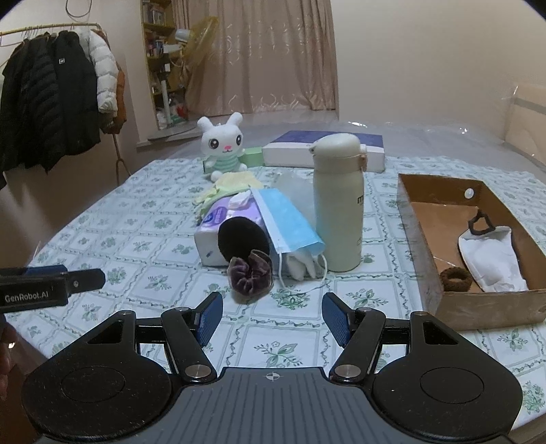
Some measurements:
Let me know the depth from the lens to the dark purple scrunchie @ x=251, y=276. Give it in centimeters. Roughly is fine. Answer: Maybe 32 centimeters.
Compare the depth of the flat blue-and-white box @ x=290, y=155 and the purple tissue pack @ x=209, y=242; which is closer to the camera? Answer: The purple tissue pack, I think.
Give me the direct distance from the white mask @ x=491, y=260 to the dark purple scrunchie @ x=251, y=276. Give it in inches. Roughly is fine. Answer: Around 14 inches, point to point.
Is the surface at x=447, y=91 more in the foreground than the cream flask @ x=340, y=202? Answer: No
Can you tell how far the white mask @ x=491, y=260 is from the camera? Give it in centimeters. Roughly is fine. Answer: It's roughly 27 centimeters from the lens.
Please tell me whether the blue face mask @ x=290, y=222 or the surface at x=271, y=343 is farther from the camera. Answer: It's the blue face mask @ x=290, y=222.
